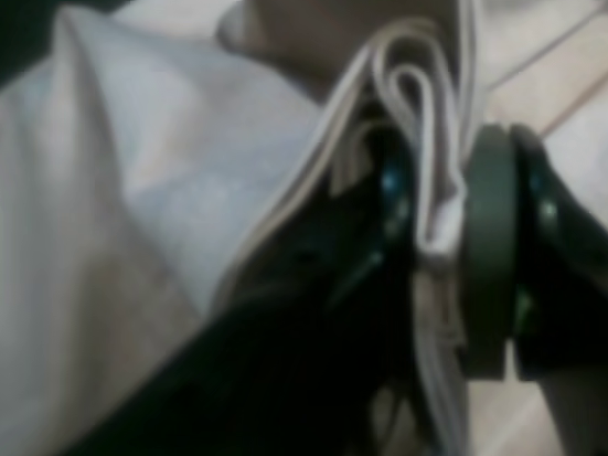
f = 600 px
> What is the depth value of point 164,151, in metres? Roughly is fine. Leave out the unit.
0.15
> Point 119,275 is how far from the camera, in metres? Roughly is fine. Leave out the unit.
0.16
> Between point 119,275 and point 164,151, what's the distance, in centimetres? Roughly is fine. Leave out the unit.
3
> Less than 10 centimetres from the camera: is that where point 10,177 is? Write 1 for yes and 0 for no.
0
